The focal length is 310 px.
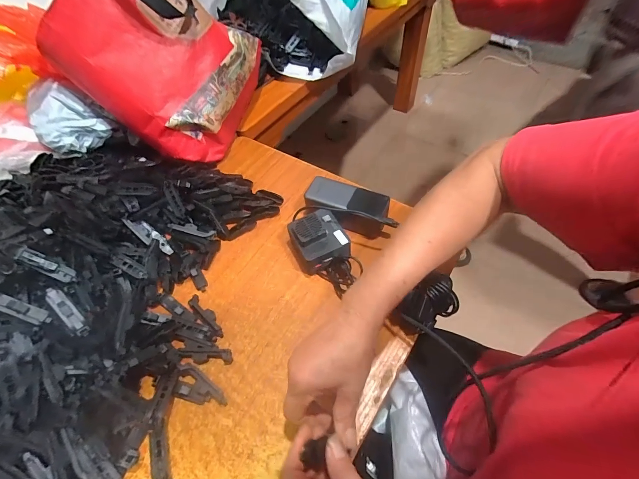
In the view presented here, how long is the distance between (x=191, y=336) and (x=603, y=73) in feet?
2.388

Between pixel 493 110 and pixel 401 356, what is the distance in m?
1.725

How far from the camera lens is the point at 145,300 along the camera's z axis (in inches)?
17.66

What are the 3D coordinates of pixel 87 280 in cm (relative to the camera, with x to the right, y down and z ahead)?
(-31.5, 5.6, 42.4)

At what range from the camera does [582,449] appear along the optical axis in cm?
20.2

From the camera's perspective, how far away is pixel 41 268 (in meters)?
0.396

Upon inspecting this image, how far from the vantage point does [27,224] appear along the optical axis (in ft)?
1.333

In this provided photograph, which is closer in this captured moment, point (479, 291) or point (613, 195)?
point (613, 195)

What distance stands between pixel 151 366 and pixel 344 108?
62.26 inches

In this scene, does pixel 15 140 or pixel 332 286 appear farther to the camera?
pixel 15 140

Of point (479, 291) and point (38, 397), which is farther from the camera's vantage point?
point (479, 291)

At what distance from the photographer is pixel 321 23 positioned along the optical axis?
73.4cm

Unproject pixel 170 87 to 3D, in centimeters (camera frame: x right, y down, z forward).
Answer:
(-24.8, -25.4, 52.0)

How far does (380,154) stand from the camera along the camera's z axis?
5.144 feet

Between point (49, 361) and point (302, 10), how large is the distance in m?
0.821

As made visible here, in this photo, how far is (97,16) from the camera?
0.474 metres

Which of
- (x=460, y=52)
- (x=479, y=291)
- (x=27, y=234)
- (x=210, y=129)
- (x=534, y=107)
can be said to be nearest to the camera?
(x=27, y=234)

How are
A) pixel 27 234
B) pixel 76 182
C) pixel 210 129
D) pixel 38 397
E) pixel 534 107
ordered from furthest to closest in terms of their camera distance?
pixel 534 107 > pixel 210 129 > pixel 76 182 > pixel 27 234 > pixel 38 397

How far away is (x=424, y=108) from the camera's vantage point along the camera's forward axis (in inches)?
63.69

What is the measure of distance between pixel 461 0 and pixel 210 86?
16.97 inches

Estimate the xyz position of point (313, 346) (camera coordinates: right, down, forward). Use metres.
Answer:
(-0.006, 0.104, 0.303)

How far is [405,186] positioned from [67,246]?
58.79 inches

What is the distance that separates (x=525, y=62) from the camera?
1.870m
